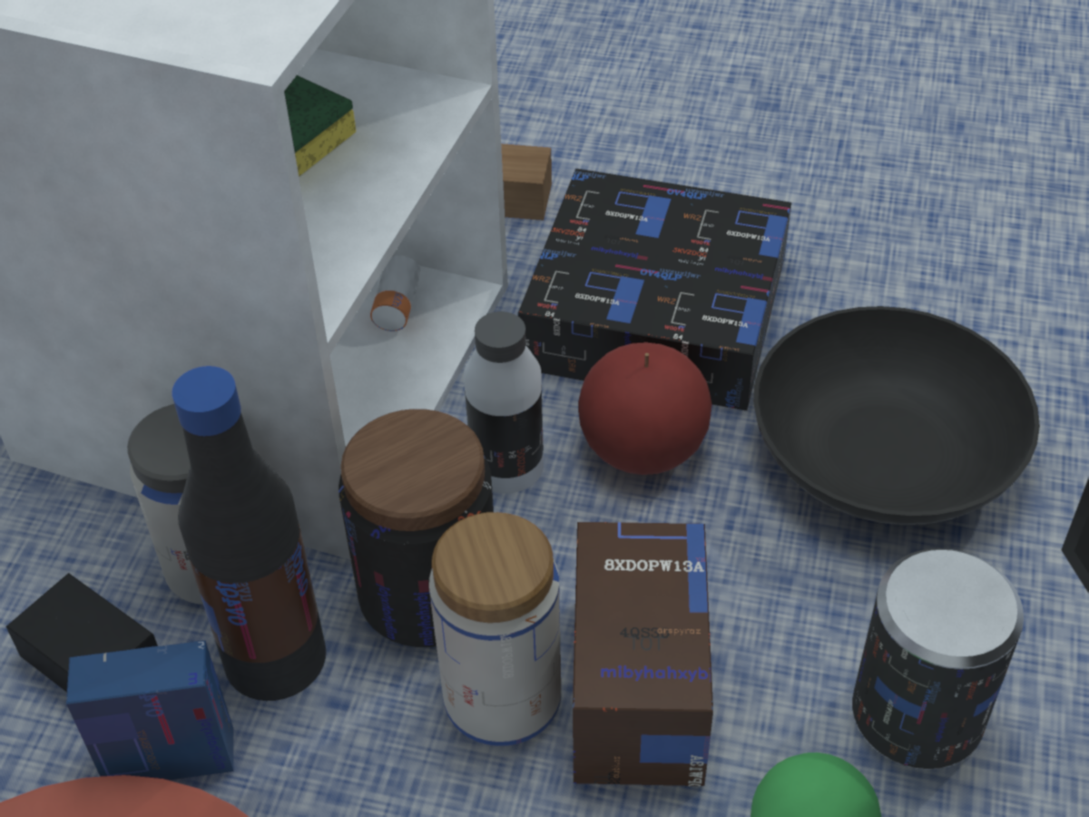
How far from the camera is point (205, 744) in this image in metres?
0.84

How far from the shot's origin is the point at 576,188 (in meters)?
1.11

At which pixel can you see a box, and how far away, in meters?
[657,278], 1.043 meters

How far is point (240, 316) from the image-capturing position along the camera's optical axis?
0.82m

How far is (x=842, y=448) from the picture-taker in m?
1.01

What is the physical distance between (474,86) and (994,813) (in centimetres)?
52.7

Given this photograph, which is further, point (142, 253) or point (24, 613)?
point (24, 613)

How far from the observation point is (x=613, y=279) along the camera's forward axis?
104.3cm

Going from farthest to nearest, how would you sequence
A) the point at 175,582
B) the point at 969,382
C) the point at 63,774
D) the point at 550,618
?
1. the point at 969,382
2. the point at 175,582
3. the point at 63,774
4. the point at 550,618

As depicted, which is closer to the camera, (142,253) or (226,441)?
(226,441)

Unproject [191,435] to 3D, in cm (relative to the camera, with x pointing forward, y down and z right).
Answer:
(74.8, 1.3, -16.9)

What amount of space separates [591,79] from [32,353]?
55.3 centimetres

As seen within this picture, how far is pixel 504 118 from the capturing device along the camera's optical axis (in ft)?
4.10

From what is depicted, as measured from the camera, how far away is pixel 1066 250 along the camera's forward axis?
1.14 m

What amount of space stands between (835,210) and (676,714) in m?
0.50

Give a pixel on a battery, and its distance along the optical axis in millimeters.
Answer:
(395, 293), 1067 millimeters

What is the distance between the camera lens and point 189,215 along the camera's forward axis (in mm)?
778

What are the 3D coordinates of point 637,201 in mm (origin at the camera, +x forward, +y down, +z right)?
(1095, -145, 65)

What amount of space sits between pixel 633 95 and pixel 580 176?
0.18 m
